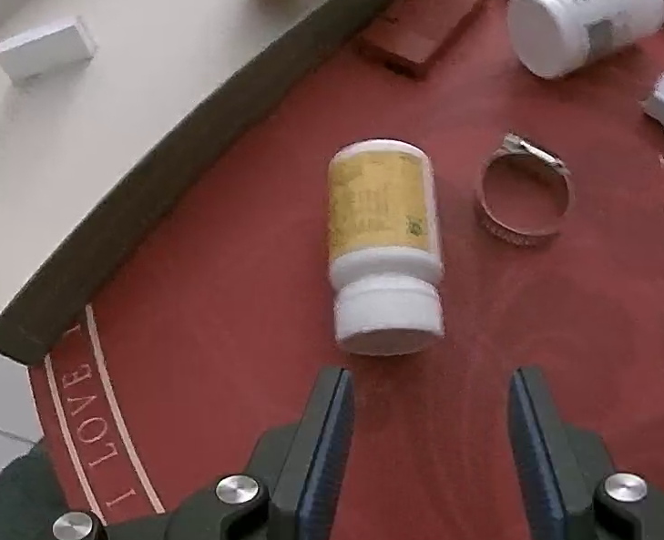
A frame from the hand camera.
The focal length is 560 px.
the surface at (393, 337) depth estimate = 160 millimeters.
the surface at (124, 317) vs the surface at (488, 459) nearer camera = The surface at (488, 459).
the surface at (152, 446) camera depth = 176 millimeters.
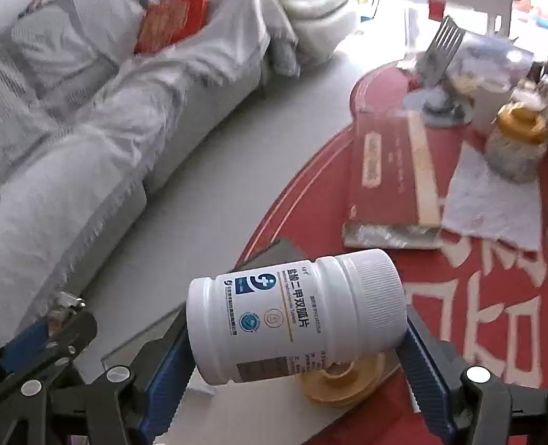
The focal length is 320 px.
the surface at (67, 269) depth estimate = 751 millimeters.
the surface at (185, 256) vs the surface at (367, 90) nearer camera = The surface at (367, 90).
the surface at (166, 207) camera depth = 1242 millimeters.
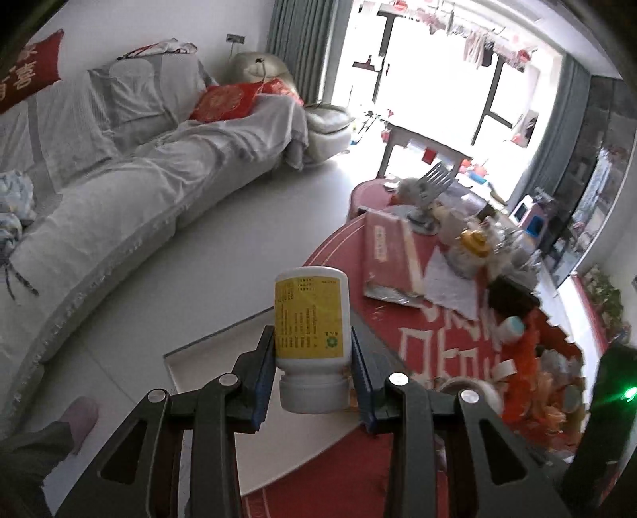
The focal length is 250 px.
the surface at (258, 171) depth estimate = 1296 millimeters.
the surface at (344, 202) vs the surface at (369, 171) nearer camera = The surface at (344, 202).
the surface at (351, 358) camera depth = 97 millimeters.
